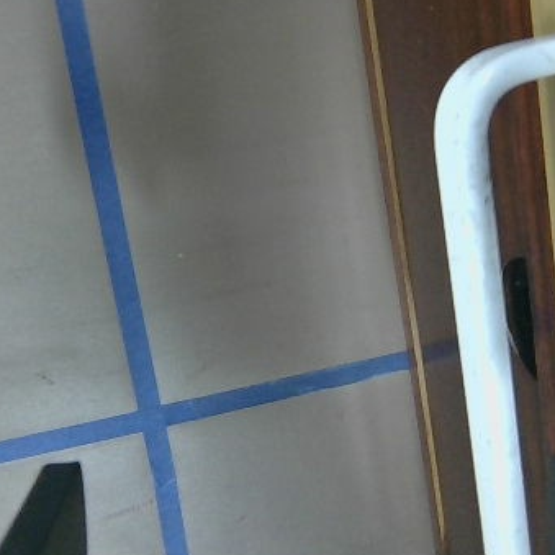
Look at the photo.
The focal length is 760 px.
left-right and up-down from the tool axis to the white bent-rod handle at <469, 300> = 3.7cm right; 3.4cm up
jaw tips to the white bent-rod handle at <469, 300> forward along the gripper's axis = 1.5cm
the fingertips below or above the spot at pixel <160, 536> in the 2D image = above
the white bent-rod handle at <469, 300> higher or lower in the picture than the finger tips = higher
